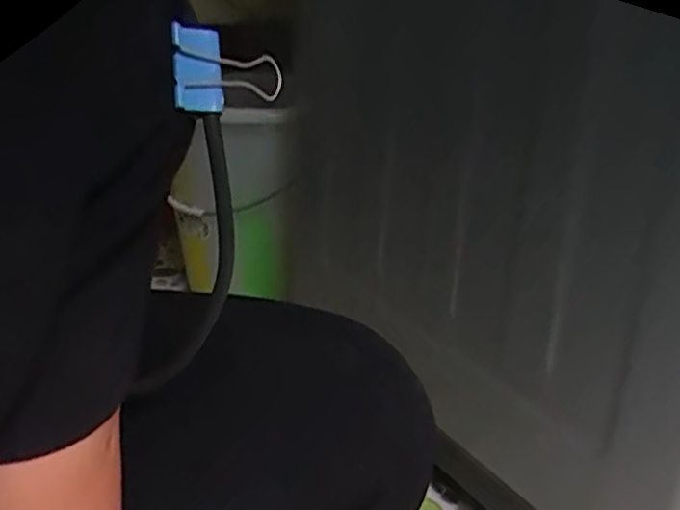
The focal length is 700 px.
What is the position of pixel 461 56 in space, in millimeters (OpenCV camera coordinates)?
(92, -150, 528)

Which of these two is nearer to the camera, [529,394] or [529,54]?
[529,54]

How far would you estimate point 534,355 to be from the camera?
0.537 meters

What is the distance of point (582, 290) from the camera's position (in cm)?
51.5

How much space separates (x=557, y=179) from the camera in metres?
0.473

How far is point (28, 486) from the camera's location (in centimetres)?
23.8

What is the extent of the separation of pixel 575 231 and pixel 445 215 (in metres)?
0.121

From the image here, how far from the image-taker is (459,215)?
1.835 feet

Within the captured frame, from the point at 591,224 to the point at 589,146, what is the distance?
2.34 inches

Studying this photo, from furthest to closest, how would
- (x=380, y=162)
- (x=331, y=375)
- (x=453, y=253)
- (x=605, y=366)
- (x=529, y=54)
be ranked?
(x=380, y=162) → (x=453, y=253) → (x=605, y=366) → (x=529, y=54) → (x=331, y=375)

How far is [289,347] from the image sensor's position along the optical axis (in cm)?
33.3

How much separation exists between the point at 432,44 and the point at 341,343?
12.79 inches

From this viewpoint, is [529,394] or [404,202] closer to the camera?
[529,394]

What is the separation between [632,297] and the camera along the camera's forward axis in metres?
0.471

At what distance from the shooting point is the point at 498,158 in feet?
1.651

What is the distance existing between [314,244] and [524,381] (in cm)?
30.1

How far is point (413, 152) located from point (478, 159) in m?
0.099

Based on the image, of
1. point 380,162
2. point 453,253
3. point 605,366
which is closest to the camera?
point 605,366

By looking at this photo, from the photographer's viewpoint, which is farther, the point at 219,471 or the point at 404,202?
the point at 404,202

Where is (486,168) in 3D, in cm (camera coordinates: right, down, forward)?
(10.8, -6.3, 51.5)

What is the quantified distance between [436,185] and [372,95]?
0.133 metres

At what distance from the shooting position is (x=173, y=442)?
0.338 meters

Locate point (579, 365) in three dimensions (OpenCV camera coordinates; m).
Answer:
(0.175, 0.081, 0.511)
